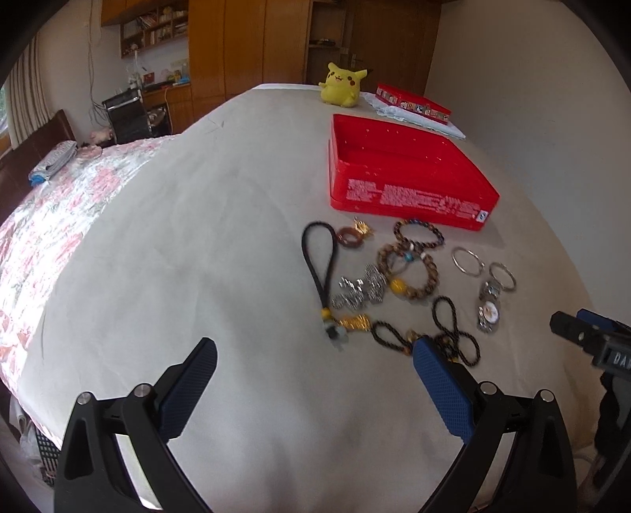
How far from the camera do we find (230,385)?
0.158 meters

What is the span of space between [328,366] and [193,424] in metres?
0.115

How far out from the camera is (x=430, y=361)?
0.087 meters

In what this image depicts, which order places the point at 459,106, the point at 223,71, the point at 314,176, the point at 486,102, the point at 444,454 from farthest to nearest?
the point at 223,71
the point at 459,106
the point at 486,102
the point at 314,176
the point at 444,454

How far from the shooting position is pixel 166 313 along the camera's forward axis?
188 mm

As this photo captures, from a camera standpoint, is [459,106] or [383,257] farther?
[459,106]

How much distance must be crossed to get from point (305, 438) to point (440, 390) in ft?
0.366

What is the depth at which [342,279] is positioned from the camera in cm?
22.8

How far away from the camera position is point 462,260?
0.266 metres

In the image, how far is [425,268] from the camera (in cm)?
25.1

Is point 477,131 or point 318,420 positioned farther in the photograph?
point 477,131

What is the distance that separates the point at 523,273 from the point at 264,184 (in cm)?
41.4

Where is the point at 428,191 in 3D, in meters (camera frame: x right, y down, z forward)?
(0.141, -0.097, 0.268)

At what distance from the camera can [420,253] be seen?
0.846 feet

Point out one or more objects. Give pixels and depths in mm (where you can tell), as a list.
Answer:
- empty red tin box (410, 166): 416 mm
- silver watch (489, 308): 207 mm
- black bead necklace (453, 327)
- yellow plush toy (340, 85): 607 mm
- floral quilt (59, 213)

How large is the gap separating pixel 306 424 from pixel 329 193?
0.901ft

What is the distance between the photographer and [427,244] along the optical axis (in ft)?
0.885

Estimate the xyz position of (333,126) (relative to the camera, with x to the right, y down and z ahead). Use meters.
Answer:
(0.028, -0.227, 0.338)
